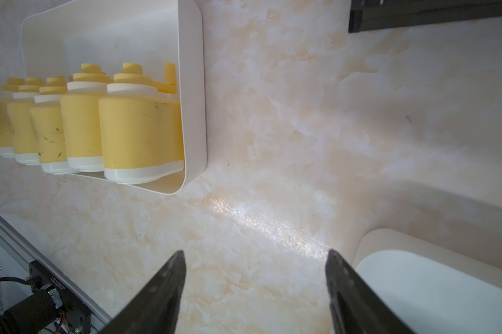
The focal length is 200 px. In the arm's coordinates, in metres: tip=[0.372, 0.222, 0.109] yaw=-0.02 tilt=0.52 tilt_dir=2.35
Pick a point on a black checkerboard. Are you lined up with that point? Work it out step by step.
Black checkerboard: pixel (439, 9)
Where the gripper would land: (297, 200)
Offset right in the image ≈ 0.084 m
Offset up in the image ≈ 0.127 m
Image right, in the arm's axes = (cos(yaw), sin(yaw)) = (cos(-0.02), sin(-0.02)) = (1.000, -0.020)
Image up, in the arm's axes = (-sin(yaw), cos(yaw)) = (0.020, 1.000)
Move = offset right × image right + offset up × image up = 0.084 × (1.000, -0.020) + 0.127 × (0.020, 1.000) = (0.087, 0.125) m
New position = tip + move = (0.372, 0.222) + (0.087, 0.125) = (0.459, 0.347) m
Distance to move = √(0.087² + 0.125²) = 0.152 m
Lined up (within 0.02 m)? 0.152 ≥ 0.02, so no
